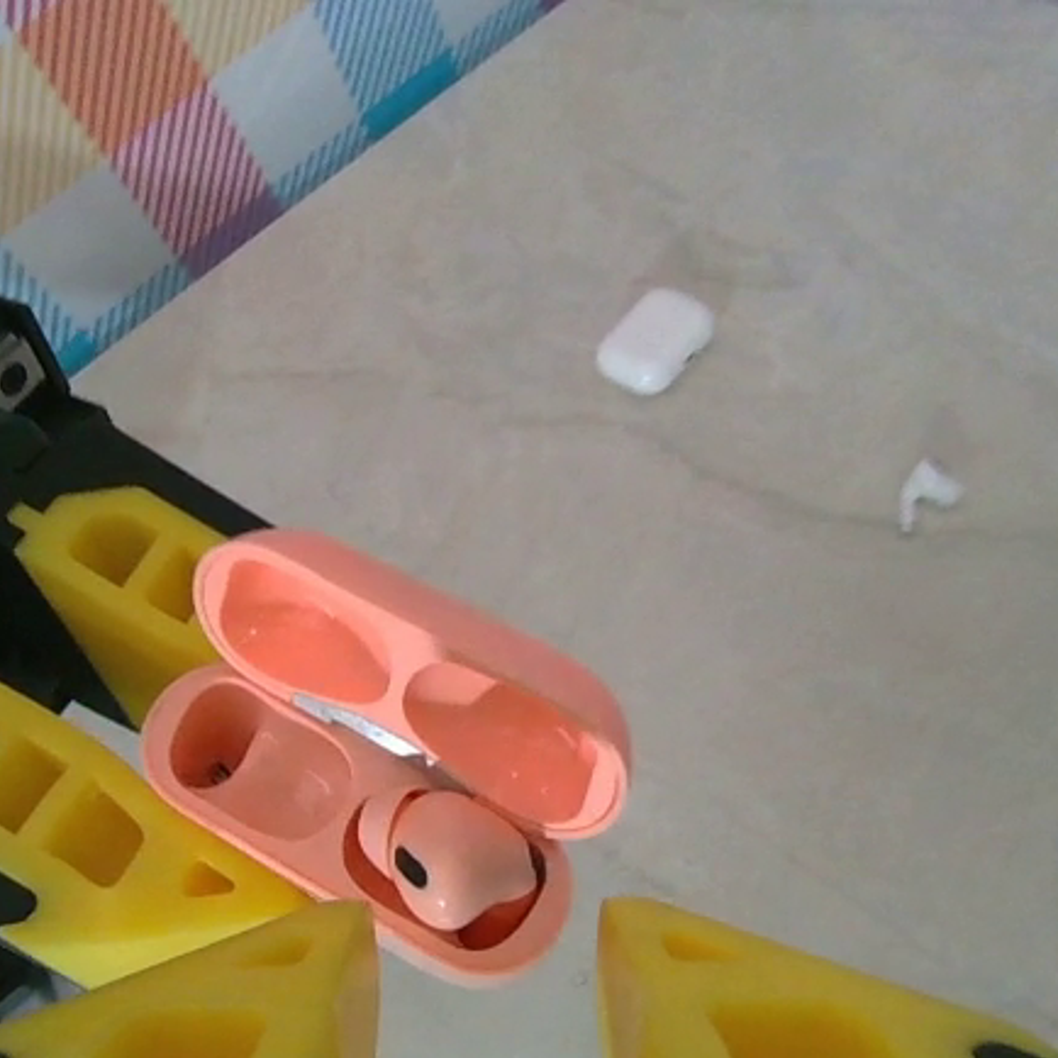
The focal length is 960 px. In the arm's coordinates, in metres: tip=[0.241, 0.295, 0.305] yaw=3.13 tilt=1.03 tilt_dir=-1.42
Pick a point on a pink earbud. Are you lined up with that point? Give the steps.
Pink earbud: pixel (457, 859)
Spot straight below the gripper: (534, 986)
Error right in the image ~ -0.005 m
Error up in the image ~ 0.012 m
Image right, in the arm's axes = (cos(yaw), sin(yaw)) = (cos(3.13), sin(3.13)) = (-1.000, 0.012)
Image up, in the arm's axes = (-sin(yaw), cos(yaw)) = (-0.012, -1.000)
Move = error right * image right + error up * image up = -0.005 * (-1.000, 0.012) + 0.012 * (-0.012, -1.000) = (0.005, -0.012) m
New position = tip + move = (0.241, 0.295) + (0.005, -0.012) = (0.246, 0.283) m
Length of the move = sqrt(0.005**2 + (-0.012)**2) = 0.013 m
Lined up (within 0.02 m)? 0.013 < 0.02, so yes
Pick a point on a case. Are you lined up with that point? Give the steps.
Case: pixel (364, 683)
Spot straight below the gripper: (534, 986)
Error right in the image ~ -0.016 m
Error up in the image ~ 0.035 m
Image right, in the arm's axes = (cos(yaw), sin(yaw)) = (cos(3.13), sin(3.13)) = (-1.000, 0.012)
Image up, in the arm's axes = (-sin(yaw), cos(yaw)) = (-0.012, -1.000)
Move = error right * image right + error up * image up = -0.016 * (-1.000, 0.012) + 0.035 * (-0.012, -1.000) = (0.016, -0.035) m
New position = tip + move = (0.241, 0.295) + (0.016, -0.035) = (0.257, 0.260) m
Length of the move = sqrt(0.016**2 + (-0.035)**2) = 0.038 m
Lined up (within 0.02 m)? 0.038 >= 0.02, so no
